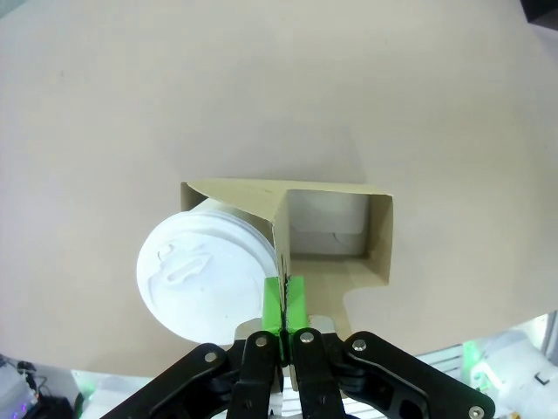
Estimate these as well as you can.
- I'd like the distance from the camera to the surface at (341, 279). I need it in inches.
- 12.5 in
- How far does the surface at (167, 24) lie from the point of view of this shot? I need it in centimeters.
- 32.2 cm
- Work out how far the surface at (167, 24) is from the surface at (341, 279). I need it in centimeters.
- 36.0 cm
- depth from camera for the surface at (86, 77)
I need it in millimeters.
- 330 mm
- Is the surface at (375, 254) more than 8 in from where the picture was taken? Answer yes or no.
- yes
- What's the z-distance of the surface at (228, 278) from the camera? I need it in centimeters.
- 17.5 cm
